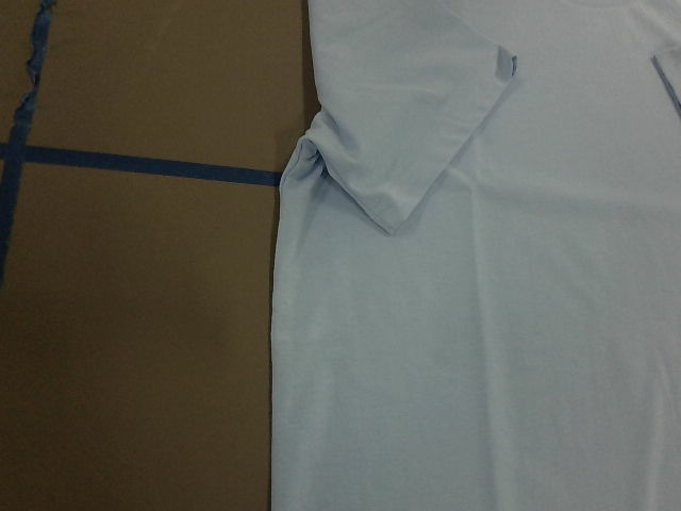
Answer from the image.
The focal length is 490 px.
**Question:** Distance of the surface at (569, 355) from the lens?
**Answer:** Maybe 13.3 in.

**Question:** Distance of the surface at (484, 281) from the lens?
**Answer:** Maybe 13.1 in.

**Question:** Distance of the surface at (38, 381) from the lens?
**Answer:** Maybe 10.0 in.

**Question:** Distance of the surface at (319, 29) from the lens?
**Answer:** Maybe 13.7 in.

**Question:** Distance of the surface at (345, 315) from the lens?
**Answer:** Maybe 11.9 in.

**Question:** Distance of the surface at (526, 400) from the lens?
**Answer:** Maybe 12.6 in.

